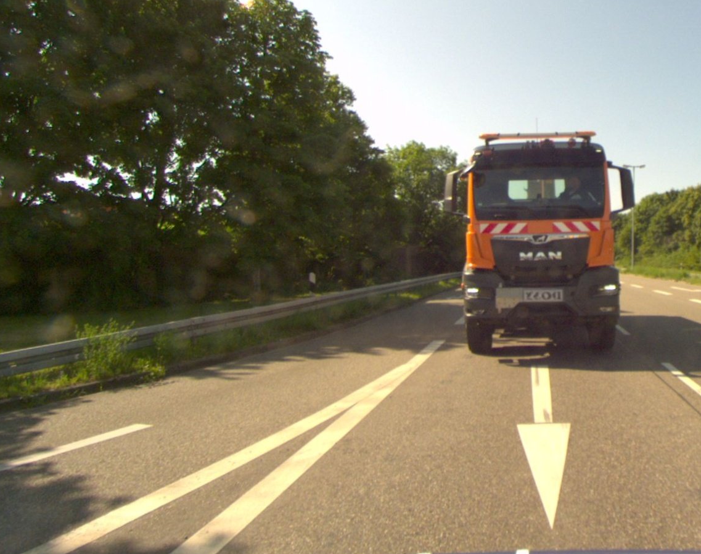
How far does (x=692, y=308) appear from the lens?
1498 cm

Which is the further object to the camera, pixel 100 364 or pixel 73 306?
pixel 73 306

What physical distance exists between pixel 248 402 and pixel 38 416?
2.35m

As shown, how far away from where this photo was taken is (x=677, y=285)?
2646 centimetres

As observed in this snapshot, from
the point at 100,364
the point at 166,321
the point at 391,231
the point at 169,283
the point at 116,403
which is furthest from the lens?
the point at 391,231

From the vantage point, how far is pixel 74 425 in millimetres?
7578

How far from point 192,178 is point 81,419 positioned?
49.3 feet

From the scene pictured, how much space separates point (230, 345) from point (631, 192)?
7162 millimetres

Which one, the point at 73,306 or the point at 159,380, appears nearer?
the point at 159,380

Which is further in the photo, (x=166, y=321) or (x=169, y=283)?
(x=169, y=283)

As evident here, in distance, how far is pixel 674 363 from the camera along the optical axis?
302 inches

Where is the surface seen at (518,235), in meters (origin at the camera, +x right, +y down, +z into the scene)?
(2.46, -0.61, 7.89)

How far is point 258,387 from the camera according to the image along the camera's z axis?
887 centimetres

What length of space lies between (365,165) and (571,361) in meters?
22.0

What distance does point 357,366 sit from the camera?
9.74 m

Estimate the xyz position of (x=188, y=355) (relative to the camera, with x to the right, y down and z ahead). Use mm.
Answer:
(-2350, 1242, 10191)

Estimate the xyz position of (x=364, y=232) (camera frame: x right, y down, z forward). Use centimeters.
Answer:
(102, -227, 2935)

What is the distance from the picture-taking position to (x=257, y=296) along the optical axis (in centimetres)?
2226

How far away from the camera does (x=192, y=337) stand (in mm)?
10867

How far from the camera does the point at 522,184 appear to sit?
9.48m

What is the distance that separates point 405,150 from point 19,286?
30.4m

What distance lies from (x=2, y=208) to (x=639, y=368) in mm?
16052

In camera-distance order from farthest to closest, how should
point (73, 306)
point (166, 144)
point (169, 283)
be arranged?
point (169, 283), point (73, 306), point (166, 144)
